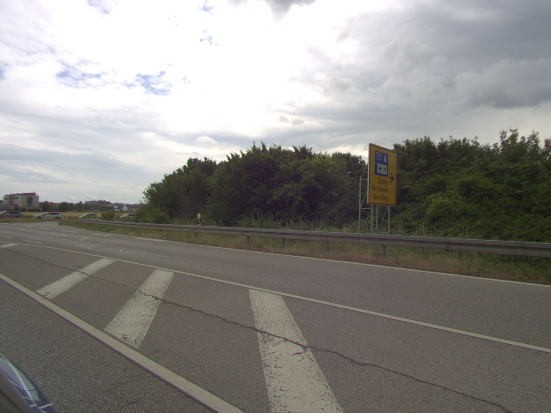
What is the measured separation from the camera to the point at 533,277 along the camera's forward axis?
679 cm

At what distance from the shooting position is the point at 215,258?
10.8 metres

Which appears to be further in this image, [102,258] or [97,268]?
[102,258]

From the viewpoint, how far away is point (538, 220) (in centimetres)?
1486

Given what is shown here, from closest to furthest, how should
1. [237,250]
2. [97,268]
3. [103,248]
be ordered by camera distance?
[97,268]
[237,250]
[103,248]

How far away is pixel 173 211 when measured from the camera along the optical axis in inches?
1333

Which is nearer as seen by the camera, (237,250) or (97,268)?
(97,268)

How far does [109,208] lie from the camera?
3582 cm

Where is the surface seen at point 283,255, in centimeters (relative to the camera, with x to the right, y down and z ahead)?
(28, 157, 1130)

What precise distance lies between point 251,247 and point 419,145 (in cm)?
1614

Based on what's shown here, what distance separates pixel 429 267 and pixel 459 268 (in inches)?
25.8

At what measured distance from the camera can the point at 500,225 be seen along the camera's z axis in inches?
596

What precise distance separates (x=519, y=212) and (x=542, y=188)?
1.37m

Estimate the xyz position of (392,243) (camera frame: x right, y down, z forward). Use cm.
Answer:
(327, 99, 946)

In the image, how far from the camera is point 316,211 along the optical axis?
23.4 metres

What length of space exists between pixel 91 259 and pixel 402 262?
365 inches

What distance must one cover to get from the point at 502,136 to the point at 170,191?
26.9 m

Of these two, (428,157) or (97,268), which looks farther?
(428,157)

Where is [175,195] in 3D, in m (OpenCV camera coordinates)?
(-9.59, -1.02, 33.35)

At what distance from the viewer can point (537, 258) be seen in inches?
293

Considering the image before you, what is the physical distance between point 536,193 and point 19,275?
19.7m

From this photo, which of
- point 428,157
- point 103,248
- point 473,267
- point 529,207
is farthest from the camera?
point 428,157

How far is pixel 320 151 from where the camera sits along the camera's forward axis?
26.1 metres
